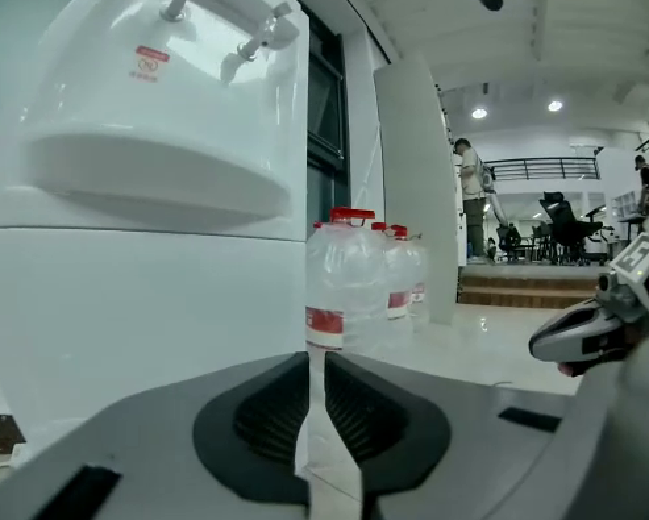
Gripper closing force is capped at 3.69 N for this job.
**Question:** How far from the spot seen at (141, 323) is pixel (387, 73), in centimetres?
**Answer:** 186.8

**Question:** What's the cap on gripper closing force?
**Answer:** 3.69 N

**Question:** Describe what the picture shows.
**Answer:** A gripper with two black fingers points toward clear red-capped water bottles beside a white sink unit, with a person and office chairs on a raised area in the background.

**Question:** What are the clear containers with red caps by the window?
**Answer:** Large plastic water bottles

**Question:** Check which of pixel (213, 162) and pixel (402, 288) is farther from the camera.
**Answer:** pixel (402, 288)

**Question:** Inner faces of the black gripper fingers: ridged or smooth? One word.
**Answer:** Ridged

**Question:** Say which is more distant from the camera: pixel (387, 73) or the spot seen at (141, 323).
**Answer:** pixel (387, 73)

